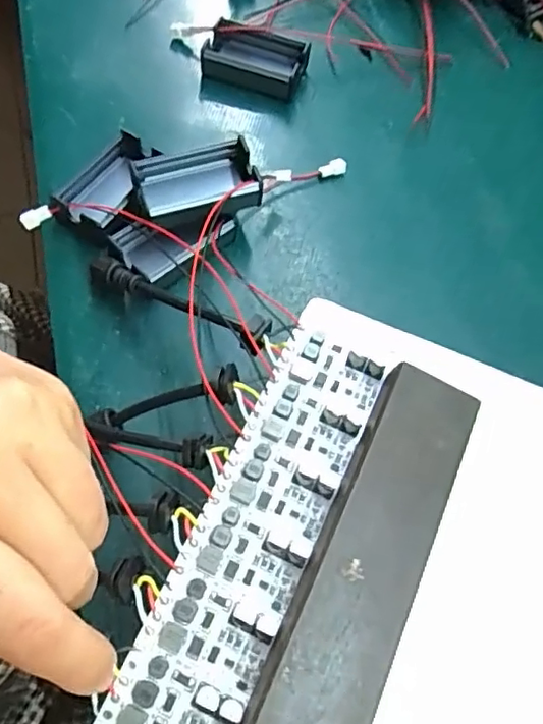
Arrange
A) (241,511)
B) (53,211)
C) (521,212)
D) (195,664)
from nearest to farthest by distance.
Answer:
(195,664) → (241,511) → (53,211) → (521,212)

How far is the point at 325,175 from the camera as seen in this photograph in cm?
30.6

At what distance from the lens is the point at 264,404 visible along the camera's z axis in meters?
0.210

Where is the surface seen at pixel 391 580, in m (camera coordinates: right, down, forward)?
(0.035, 0.064, 0.178)

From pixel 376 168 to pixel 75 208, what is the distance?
151 millimetres

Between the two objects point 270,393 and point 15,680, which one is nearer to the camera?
point 270,393

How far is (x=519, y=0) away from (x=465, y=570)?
338 millimetres

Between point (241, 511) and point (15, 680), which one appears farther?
point (15, 680)

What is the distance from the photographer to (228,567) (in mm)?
185

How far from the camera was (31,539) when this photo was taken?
14.0 centimetres

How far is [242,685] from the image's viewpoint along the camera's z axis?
0.564 feet

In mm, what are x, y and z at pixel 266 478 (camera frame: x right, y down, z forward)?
(-2, 38, 198)

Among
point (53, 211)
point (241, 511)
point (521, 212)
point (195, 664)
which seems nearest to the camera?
point (195, 664)

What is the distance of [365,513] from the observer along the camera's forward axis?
184 mm

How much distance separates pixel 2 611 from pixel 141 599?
57mm

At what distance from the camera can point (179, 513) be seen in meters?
0.189

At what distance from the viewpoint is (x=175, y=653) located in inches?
6.83

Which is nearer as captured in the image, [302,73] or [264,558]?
[264,558]

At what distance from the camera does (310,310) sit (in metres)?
0.230

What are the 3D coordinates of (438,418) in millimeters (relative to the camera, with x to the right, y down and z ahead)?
(54, 19, 202)

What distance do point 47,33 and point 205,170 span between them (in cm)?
13.9

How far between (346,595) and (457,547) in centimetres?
4.6

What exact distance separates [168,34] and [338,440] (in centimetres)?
26.5
